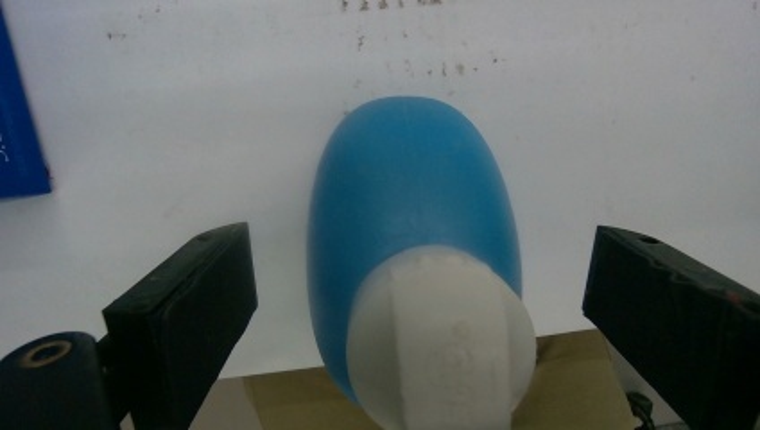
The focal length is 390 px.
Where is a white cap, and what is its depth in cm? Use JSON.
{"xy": [441, 344], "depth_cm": 5.9}
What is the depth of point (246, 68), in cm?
23.3
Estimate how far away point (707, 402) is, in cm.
6.5
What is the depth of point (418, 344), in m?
0.060
